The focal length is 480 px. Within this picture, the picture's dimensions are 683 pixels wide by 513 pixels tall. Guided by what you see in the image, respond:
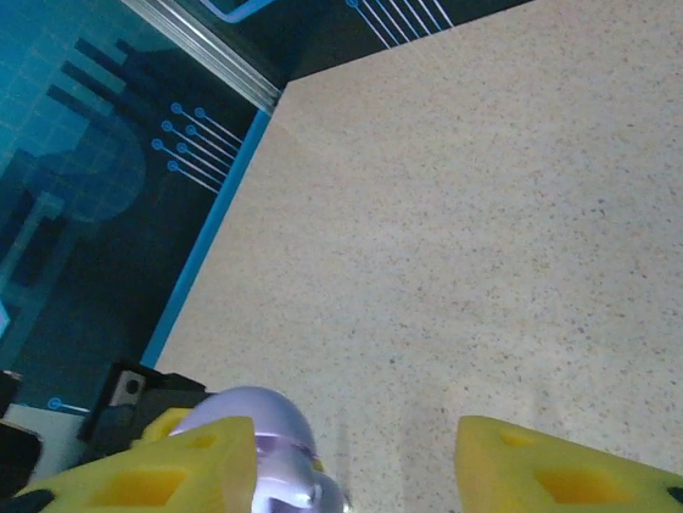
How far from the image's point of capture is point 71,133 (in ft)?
2.413

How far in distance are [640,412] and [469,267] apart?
17.7 centimetres

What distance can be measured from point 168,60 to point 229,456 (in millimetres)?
880

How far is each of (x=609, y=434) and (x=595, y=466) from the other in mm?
277

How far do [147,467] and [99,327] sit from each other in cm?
80.4

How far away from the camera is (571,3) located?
482 mm

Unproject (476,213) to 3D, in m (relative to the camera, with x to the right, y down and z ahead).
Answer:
(0.127, -0.040, 0.448)

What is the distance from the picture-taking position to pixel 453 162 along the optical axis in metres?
0.498

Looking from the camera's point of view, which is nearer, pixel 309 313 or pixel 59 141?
pixel 309 313

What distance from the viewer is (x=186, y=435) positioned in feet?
0.265

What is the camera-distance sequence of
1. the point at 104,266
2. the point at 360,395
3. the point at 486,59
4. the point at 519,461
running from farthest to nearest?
the point at 104,266, the point at 486,59, the point at 360,395, the point at 519,461

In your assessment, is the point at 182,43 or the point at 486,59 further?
the point at 182,43

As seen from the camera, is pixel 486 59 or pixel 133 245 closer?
pixel 486 59

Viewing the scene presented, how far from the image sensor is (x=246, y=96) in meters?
0.918

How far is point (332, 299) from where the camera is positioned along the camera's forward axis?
535 mm

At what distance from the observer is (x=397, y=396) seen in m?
0.419

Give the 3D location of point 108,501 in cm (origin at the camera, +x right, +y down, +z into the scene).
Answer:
(-3.3, 3.4, 6.6)

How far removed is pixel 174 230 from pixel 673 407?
769 mm

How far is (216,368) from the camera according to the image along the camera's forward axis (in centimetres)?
63.6

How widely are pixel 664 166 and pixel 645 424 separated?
18.8cm

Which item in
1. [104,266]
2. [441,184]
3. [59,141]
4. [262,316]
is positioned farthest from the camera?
[104,266]

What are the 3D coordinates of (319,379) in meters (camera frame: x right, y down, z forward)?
(-0.023, 0.128, 0.494)

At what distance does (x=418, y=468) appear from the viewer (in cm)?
37.6
